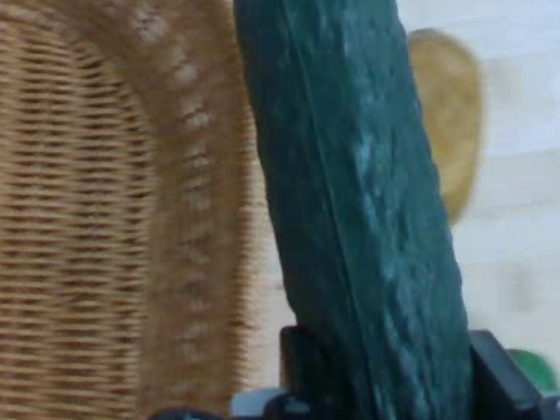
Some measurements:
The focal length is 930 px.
what is distance of the cucumber at (352, 184) to the camera
Give it in inches.
5.9
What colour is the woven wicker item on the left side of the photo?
Light brown
How far is the spot at (359, 233) to the spot at (344, 135) (inches)?
0.6
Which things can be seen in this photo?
A cucumber, a wicker basket, a potato-like object, a partly visible green object and gripper fingers
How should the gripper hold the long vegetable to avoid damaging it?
Firmly but gently, without crushing it
